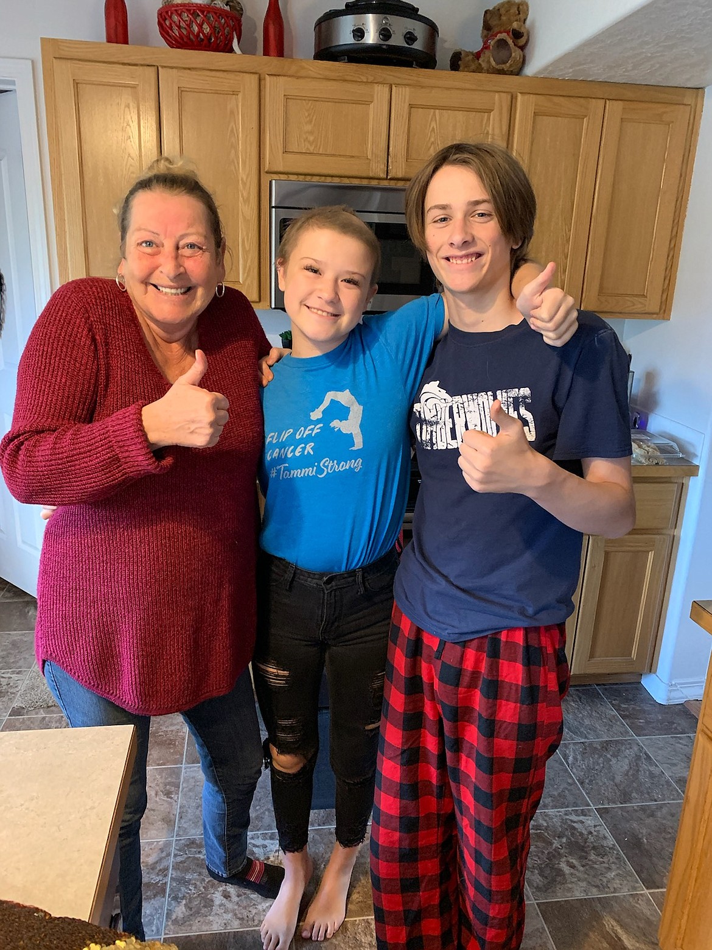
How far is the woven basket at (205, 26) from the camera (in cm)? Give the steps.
Edges: (157, 22), (242, 25)
Actual size ≈ 27.4 cm
Size in pixels = √((242 - 157)² + (25 - 22)²) = 85 px
Focal length ≈ 700 px
Depth = focal length × actual size / size in pixels = 700 × 27.4 / 85 = 225.6 cm
